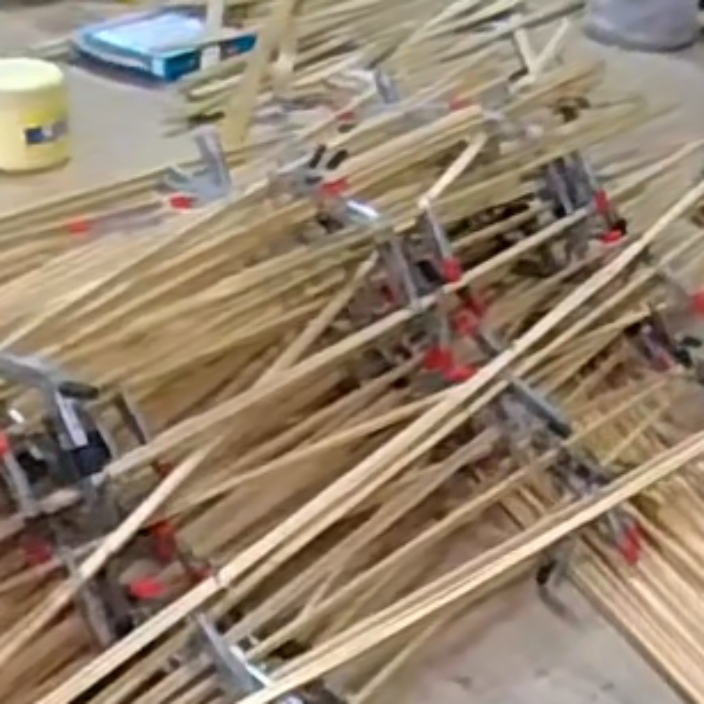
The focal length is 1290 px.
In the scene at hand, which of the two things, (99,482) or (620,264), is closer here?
(99,482)

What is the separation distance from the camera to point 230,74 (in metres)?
1.34

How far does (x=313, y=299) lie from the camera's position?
0.67m

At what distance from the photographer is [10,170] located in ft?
3.67

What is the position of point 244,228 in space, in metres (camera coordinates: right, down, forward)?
(-0.054, -0.061, 0.656)

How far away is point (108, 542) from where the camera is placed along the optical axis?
20.32 inches

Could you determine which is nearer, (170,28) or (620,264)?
(620,264)

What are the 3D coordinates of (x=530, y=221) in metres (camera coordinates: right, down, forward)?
(0.113, -0.082, 0.818)

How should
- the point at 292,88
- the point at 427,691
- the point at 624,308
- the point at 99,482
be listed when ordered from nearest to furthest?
the point at 99,482, the point at 427,691, the point at 624,308, the point at 292,88

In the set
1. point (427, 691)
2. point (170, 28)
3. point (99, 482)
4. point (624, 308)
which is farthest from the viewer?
point (170, 28)

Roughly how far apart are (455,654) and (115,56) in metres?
0.94

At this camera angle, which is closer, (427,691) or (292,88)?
(427,691)

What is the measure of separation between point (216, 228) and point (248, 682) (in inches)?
9.48

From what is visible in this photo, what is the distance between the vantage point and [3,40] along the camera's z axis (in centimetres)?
145.0

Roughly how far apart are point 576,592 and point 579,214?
243 millimetres

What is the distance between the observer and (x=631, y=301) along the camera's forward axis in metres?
0.76

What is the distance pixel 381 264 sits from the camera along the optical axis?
2.168ft

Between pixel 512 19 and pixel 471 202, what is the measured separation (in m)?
0.85

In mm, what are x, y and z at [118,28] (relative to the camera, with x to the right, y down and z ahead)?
(-250, -346, 1431)

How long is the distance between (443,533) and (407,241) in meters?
0.16

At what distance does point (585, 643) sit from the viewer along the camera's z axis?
604 millimetres

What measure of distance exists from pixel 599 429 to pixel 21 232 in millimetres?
355

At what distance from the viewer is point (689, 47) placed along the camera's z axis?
4.848 ft
